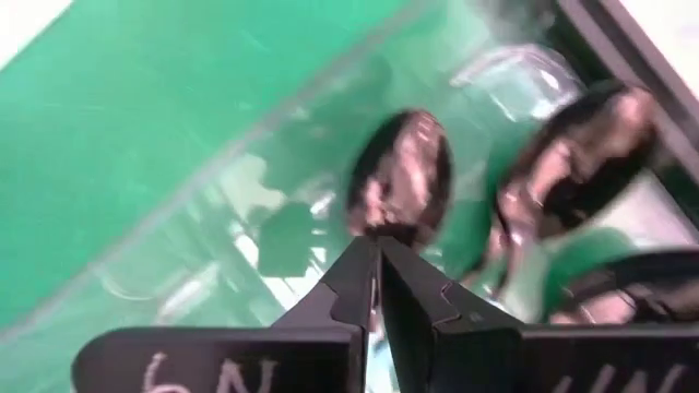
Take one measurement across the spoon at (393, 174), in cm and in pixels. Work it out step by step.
Real size ≈ 3.7 cm
Edge pixels: (355, 165), (451, 188)
Apparent size = √((451 − 355)² + (188 − 165)²) = 99 px
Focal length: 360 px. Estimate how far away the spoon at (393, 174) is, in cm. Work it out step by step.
Distance = focal length × real size ÷ apparent size = 360 × 3.7 ÷ 99 = 13.5 cm
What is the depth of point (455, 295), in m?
0.069
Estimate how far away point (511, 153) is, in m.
0.157
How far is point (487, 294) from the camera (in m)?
0.157
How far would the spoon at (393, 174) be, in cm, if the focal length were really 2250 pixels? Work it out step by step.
Distance = focal length × real size ÷ apparent size = 2250 × 3.7 ÷ 99 = 84.1 cm
